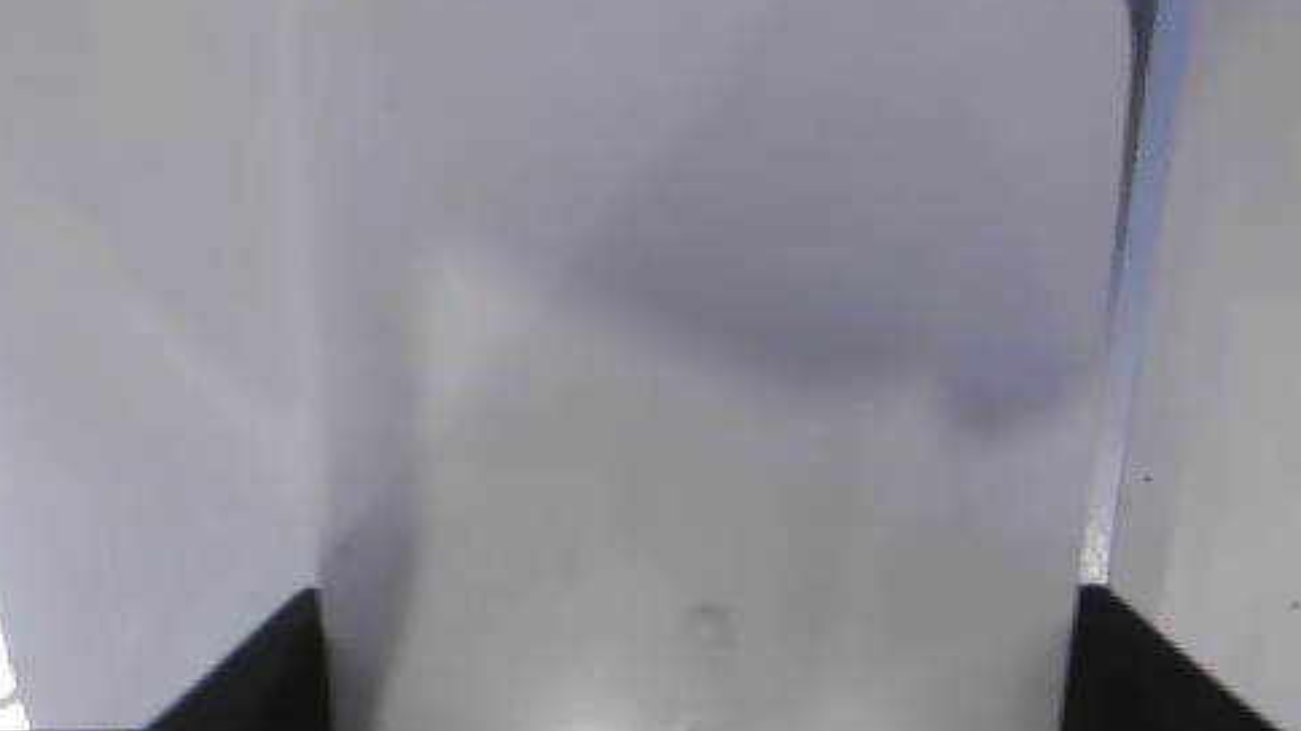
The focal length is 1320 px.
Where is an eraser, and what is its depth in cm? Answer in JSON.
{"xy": [716, 415], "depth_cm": 9.8}
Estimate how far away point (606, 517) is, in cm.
10.0
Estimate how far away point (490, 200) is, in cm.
9.2
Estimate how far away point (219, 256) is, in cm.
19.0
